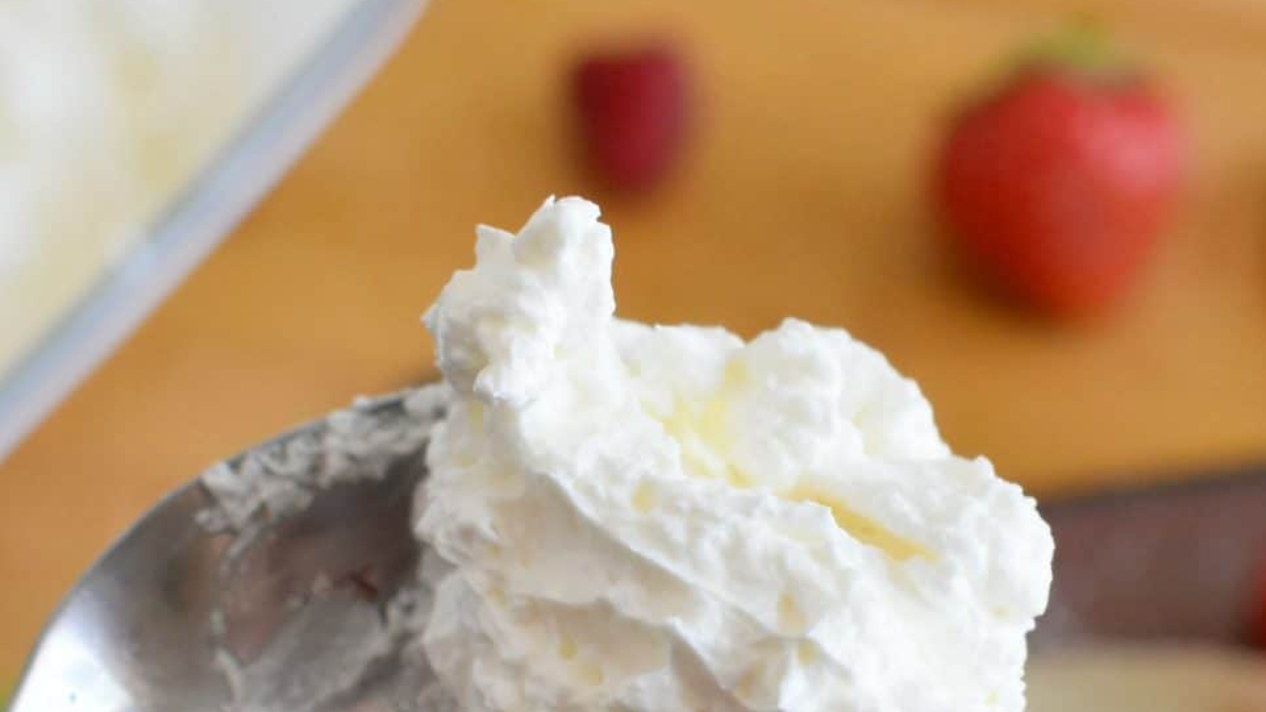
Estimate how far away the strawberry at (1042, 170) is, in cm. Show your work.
Endpoints: (1057, 49), (1057, 324)
Physical size ≈ 3.7 cm
Apparent size = 324 - 49 = 275 px
Focal length ≈ 5070 px
Depth = focal length * physical size / apparent size = 5070 * 3.7 / 275 = 68.2 cm
